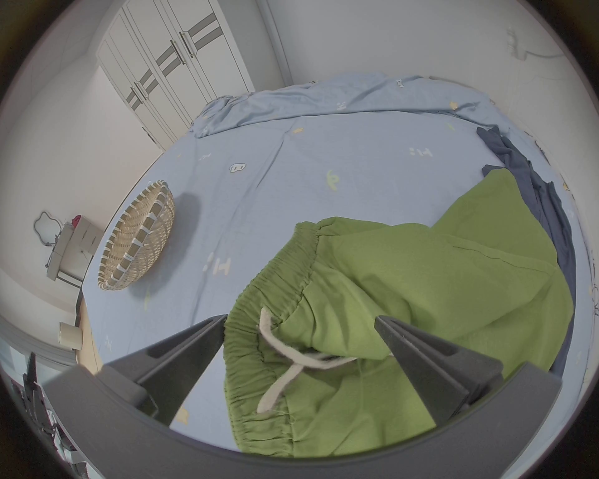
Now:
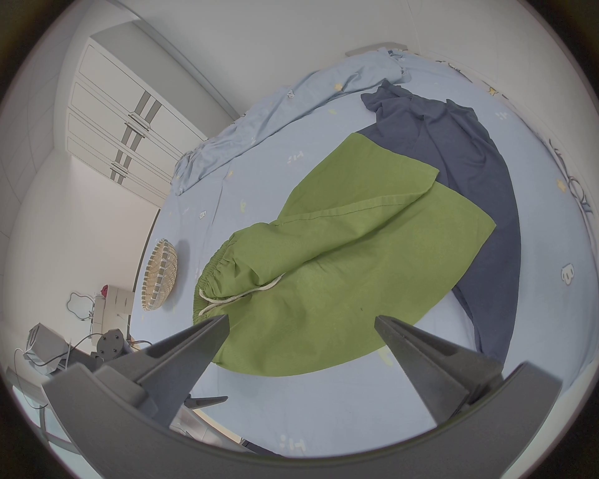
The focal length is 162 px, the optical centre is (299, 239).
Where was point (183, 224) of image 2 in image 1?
[198, 173]
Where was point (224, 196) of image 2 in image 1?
[287, 154]
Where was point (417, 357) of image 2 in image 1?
on the gripper
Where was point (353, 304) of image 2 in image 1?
out of view
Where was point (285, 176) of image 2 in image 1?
[412, 169]
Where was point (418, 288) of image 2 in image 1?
out of view
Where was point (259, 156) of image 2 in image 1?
[353, 126]
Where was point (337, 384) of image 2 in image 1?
out of view
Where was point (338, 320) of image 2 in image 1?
out of view
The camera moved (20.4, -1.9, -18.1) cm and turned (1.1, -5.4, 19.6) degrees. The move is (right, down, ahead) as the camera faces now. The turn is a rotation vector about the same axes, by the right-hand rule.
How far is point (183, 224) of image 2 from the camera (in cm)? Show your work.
Same point in image 1: (198, 173)
Lens distortion: too large to triangulate
Estimated depth: about 62.8 cm
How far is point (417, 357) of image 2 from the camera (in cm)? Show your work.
Same point in image 1: it moves with the camera, so can't triangulate
Estimated depth: about 4.9 cm
